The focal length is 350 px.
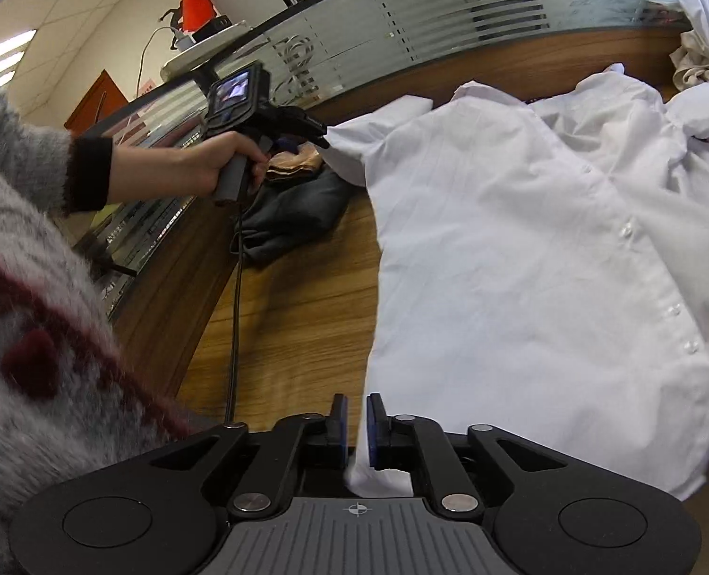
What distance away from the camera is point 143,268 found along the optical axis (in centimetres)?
44.7

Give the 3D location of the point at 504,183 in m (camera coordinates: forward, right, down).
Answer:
(0.367, 0.170, -0.122)

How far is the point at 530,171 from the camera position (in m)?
0.352

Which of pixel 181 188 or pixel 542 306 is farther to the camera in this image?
pixel 181 188

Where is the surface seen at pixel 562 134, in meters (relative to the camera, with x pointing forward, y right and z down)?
(0.396, 0.284, -0.219)

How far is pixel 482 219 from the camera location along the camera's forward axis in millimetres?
358

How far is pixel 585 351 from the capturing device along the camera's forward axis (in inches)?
8.73

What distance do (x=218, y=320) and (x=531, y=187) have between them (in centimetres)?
45.3

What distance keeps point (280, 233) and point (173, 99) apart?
355mm

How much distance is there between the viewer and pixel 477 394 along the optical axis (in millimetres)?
243

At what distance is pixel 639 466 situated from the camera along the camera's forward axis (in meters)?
0.150

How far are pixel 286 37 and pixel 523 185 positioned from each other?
52.9 cm

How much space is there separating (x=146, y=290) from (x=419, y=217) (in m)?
0.380

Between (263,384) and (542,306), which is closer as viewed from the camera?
(542,306)

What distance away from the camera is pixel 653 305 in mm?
206

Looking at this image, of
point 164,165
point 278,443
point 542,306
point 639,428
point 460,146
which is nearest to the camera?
point 278,443

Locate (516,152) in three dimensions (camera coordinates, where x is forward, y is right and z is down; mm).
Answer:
(376, 194, -168)

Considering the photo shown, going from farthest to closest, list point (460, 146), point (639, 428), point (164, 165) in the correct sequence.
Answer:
point (460, 146), point (164, 165), point (639, 428)

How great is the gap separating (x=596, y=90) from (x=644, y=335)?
46.4 centimetres

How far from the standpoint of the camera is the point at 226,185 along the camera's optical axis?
0.396m

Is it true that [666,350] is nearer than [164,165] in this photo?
Yes

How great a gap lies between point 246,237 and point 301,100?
13.01 inches

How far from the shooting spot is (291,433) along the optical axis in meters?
0.083
